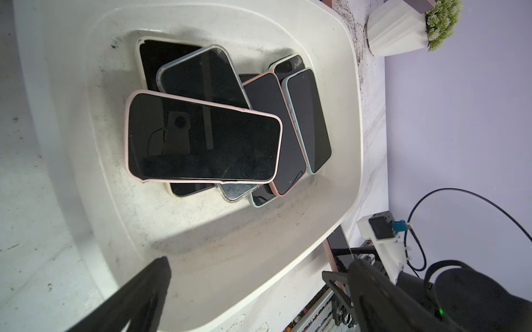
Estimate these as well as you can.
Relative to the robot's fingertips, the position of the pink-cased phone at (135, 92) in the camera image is higher.
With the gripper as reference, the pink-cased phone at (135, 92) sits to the left.
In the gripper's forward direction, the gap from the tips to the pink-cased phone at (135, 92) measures 11 centimetres.
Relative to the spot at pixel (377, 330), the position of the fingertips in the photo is higher.
